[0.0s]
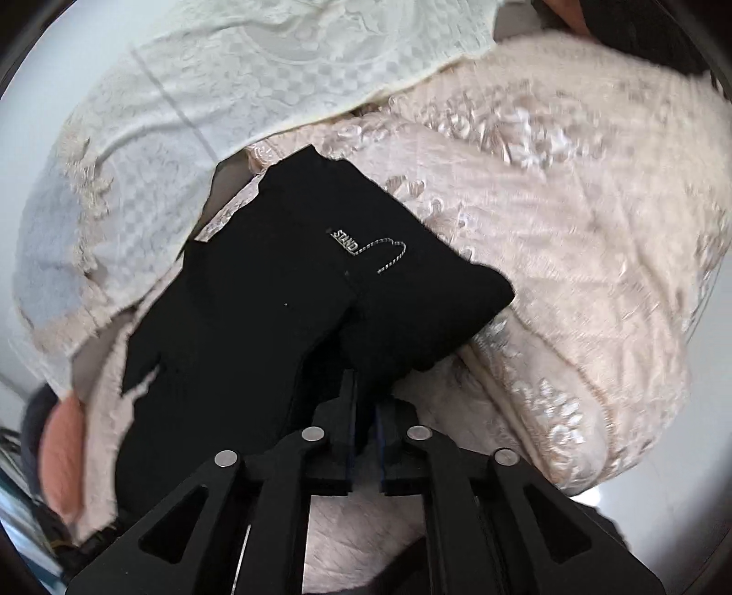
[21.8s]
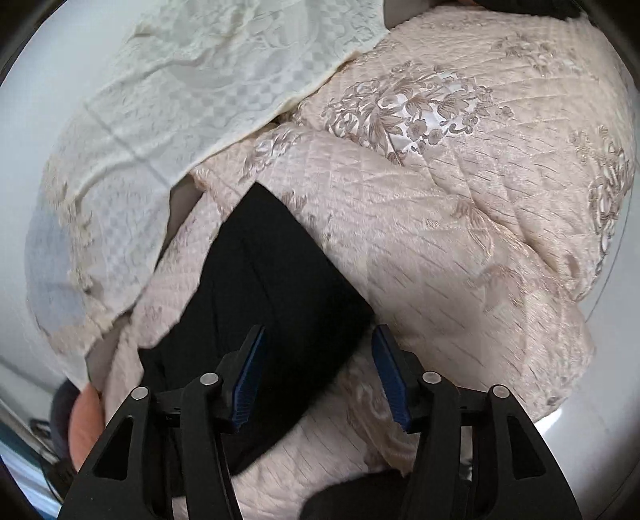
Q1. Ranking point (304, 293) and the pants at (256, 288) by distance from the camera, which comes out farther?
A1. pants at (256, 288)

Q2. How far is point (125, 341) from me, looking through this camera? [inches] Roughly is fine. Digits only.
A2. 23

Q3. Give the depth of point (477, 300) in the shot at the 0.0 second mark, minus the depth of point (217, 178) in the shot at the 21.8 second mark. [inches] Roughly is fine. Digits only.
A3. -12

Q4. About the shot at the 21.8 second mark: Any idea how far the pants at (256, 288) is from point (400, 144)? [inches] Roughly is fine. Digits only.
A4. 7

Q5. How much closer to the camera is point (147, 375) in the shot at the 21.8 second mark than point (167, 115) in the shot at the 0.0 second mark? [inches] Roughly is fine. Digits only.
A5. 3

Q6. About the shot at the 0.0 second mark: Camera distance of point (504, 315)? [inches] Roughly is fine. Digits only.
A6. 5

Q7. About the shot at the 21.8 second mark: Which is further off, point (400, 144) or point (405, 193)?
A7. point (400, 144)

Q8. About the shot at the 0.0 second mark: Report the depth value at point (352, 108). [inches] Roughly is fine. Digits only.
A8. 16

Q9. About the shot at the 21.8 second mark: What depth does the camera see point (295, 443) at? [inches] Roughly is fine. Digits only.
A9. 5

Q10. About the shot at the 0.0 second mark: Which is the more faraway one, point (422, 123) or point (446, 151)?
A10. point (422, 123)

